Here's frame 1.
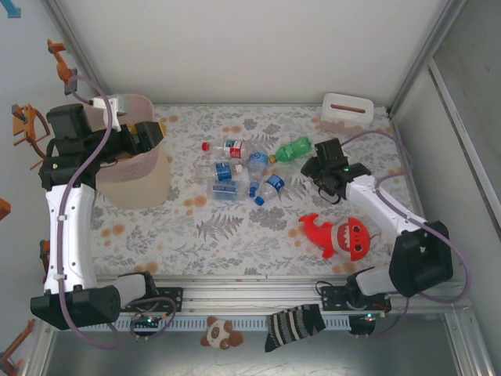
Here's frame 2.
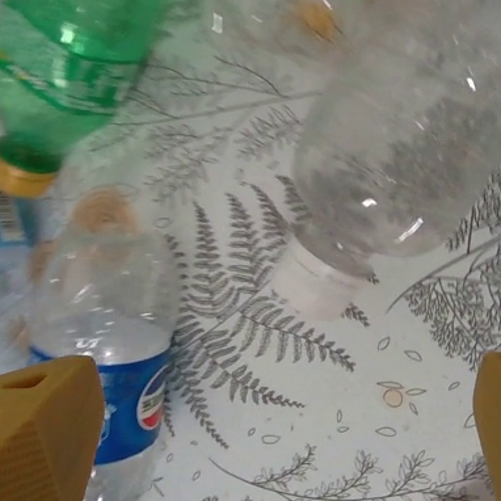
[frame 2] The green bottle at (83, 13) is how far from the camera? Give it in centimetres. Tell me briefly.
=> That's 20.4 cm.
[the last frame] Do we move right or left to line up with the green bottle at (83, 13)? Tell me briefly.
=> Left, judging by the image.
